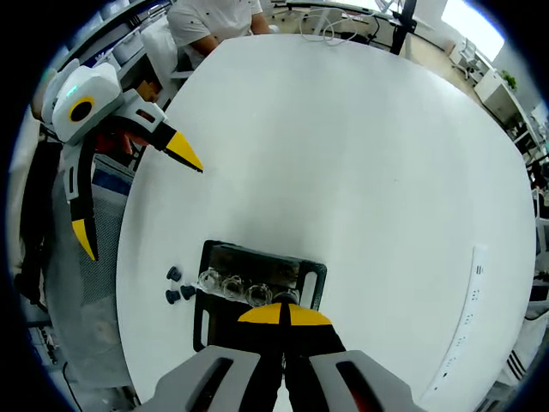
Tell me which of point (396, 257) and point (178, 194) is more distant from the lens.
[A] point (178, 194)
[B] point (396, 257)
A
Between point (270, 269) and point (202, 218), which is nearer the lens?
[A] point (270, 269)
[B] point (202, 218)
A
closer one? point (161, 339) / point (328, 67)
[A] point (328, 67)
[B] point (161, 339)
B
Please compute the straight-line distance between point (328, 67) and point (270, 269).
[A] 65 cm
[B] 17 cm
[C] 9 cm
[D] 34 cm
D
please estimate depth for point (246, 161)
[A] 12 cm
[B] 21 cm
[C] 35 cm
[D] 7 cm
B
Compute the norm of the vector from point (202, 218) to point (161, 339).
[A] 4 cm
[B] 9 cm
[C] 19 cm
C
